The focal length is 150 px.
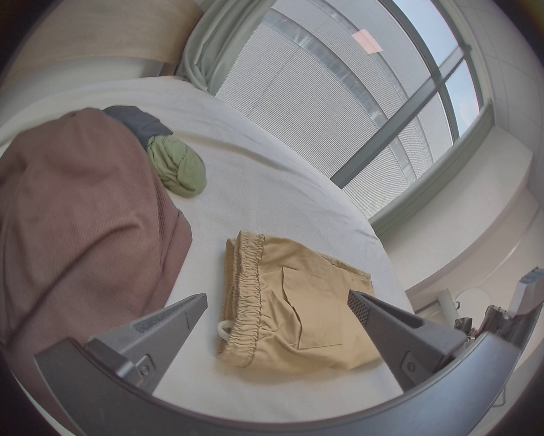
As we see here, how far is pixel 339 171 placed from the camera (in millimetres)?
1387

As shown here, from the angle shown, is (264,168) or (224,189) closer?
(224,189)

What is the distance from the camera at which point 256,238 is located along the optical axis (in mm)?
191

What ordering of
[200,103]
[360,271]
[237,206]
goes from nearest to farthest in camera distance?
[237,206]
[360,271]
[200,103]

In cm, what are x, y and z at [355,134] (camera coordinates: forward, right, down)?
(114.1, 74.1, -74.6)

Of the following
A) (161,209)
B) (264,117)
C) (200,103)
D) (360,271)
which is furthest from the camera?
(264,117)

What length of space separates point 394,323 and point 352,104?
1.465 meters

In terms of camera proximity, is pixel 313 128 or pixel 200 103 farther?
pixel 313 128

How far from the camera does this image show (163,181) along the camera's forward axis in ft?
0.658

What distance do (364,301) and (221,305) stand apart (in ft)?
0.509

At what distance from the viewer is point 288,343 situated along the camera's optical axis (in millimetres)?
134

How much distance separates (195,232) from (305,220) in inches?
11.99

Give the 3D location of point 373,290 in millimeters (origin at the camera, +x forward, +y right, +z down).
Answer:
(402, 326, 235)

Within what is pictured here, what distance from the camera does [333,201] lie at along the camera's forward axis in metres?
0.802

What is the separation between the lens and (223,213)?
0.254 meters

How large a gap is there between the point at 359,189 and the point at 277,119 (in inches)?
41.83

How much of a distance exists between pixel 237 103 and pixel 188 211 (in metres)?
1.098

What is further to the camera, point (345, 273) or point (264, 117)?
point (264, 117)

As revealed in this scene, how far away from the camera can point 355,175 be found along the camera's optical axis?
129.8 centimetres

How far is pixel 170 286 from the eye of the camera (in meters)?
0.135

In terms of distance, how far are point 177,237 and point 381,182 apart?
1.810 m

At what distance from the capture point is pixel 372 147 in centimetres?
113.9

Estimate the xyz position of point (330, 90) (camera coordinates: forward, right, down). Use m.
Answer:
(0.893, 0.440, -0.970)
